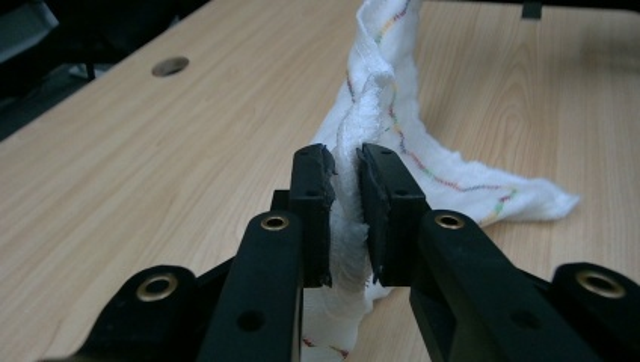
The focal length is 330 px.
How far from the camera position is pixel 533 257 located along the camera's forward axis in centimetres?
20.4

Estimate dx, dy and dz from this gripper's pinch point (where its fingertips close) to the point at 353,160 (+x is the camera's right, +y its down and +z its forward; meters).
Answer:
(0.002, -0.009, 0.001)

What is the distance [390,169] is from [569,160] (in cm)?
23.2

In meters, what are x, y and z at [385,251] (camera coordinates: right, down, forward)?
(0.017, 0.018, 0.084)

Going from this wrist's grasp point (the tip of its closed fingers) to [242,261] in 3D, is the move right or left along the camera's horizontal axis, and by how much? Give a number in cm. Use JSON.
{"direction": "left", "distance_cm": 2.5}

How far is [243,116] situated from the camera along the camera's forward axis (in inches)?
13.15

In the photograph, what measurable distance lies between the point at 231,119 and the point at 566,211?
0.956ft

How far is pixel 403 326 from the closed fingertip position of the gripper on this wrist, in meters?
0.116

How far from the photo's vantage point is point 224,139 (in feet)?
1.029

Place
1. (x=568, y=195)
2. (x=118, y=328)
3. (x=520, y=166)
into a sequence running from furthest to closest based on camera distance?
(x=520, y=166) > (x=568, y=195) > (x=118, y=328)

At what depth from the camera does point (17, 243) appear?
0.259 meters

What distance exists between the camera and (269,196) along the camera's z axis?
26.0 cm

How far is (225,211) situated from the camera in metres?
0.256

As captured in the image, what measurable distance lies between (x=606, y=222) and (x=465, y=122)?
125 millimetres

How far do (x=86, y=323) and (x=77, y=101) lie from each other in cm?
29.8

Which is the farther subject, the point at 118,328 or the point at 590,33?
the point at 590,33

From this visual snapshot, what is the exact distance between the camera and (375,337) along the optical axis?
184mm

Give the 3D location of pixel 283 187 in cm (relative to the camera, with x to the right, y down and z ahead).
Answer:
(-3.0, 0.5, 26.5)

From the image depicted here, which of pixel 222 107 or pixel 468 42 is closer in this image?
pixel 222 107

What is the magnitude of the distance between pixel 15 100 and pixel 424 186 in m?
2.319

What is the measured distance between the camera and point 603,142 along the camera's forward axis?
25.8 cm

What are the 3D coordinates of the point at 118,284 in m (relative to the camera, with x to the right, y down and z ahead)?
(-0.140, 0.071, 0.225)

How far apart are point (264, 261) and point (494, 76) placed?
1.147 feet

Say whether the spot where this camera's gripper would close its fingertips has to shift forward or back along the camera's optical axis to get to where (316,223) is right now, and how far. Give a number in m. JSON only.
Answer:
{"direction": "back", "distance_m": 0.029}

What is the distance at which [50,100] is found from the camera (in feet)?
5.633

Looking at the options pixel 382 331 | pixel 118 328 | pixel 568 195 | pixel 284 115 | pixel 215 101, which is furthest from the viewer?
pixel 215 101

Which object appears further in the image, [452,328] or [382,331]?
[382,331]
